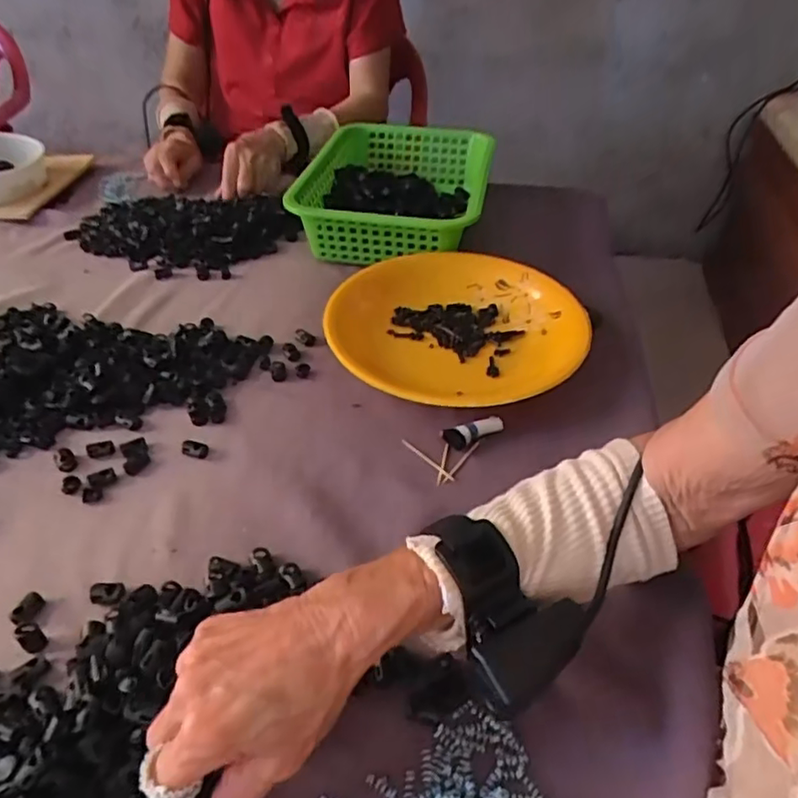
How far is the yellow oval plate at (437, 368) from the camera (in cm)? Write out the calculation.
Endpoints: (322, 328), (592, 328)
True size ≈ 26.0 cm
Size in the image = 592 − 322 = 270 px
Focal length ≈ 610 px
Depth = focal length × true size ÷ size in the image = 610 × 26.0 ÷ 270 = 58.7 cm
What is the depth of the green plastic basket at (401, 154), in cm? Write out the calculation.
Endpoints: (283, 193), (485, 193)
True size ≈ 25.7 cm
Size in the image = 485 − 283 = 202 px
Depth = focal length × true size ÷ size in the image = 610 × 25.7 ÷ 202 = 77.6 cm
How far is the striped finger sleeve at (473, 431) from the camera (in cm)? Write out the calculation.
Endpoints: (444, 442), (503, 423)
True size ≈ 5.1 cm
Size in the image = √((503 − 444)² + (442 − 423)²) = 62 px
Depth = focal length × true size ÷ size in the image = 610 × 5.1 ÷ 62 = 50.2 cm
